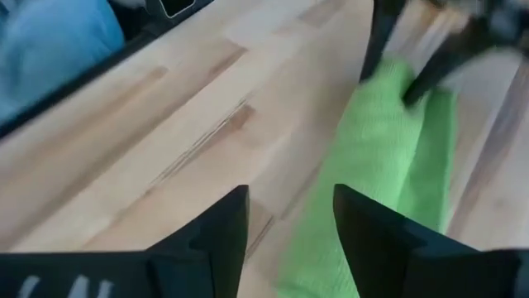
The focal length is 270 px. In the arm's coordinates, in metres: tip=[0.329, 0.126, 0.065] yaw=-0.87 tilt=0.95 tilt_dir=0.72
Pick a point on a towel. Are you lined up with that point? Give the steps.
Towel: pixel (380, 166)
Going straight down, the gripper lands at: (289, 242)
Error right in the picture ≈ 0.061 m
Error up in the picture ≈ 0.044 m
Picture right, in the arm's axes = (cos(yaw), sin(yaw)) = (cos(-0.87), sin(-0.87)) = (0.645, -0.764)
Picture up, in the arm's axes = (-sin(yaw), cos(yaw)) = (0.764, 0.645)
Move = error right × picture right + error up × picture up = 0.061 × (0.645, -0.764) + 0.044 × (0.764, 0.645) = (0.073, -0.018) m
New position = tip + move = (0.329, 0.126) + (0.073, -0.018) = (0.402, 0.108) m
Length of the move = √(0.073² + (-0.018)²) = 0.075 m
Lined up (within 0.02 m)? 0.075 ≥ 0.02, so no
